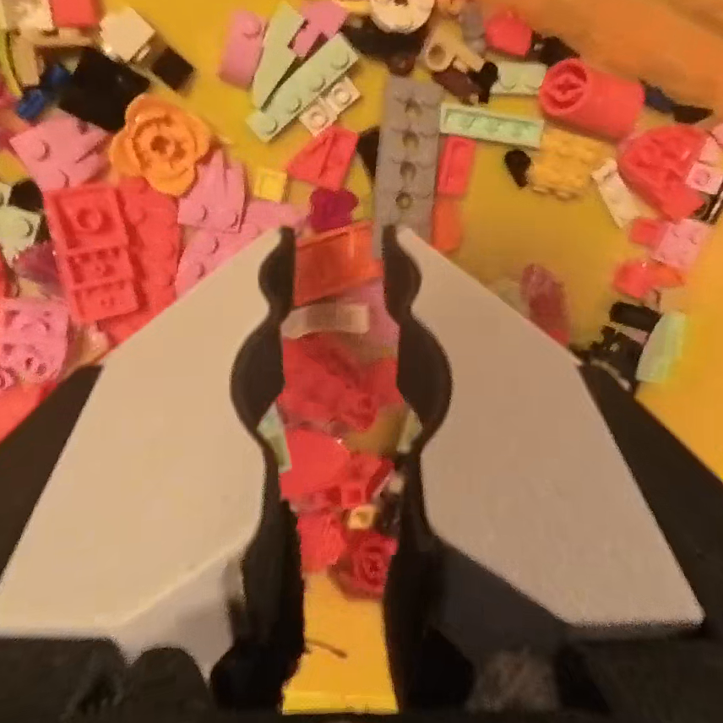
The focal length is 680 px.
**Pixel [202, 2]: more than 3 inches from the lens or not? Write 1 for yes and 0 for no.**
1

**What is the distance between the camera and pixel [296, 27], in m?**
0.16

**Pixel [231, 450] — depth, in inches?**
3

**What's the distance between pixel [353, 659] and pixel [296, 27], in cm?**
18

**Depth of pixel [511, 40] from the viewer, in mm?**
175

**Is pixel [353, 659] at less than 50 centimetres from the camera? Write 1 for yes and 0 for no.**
1

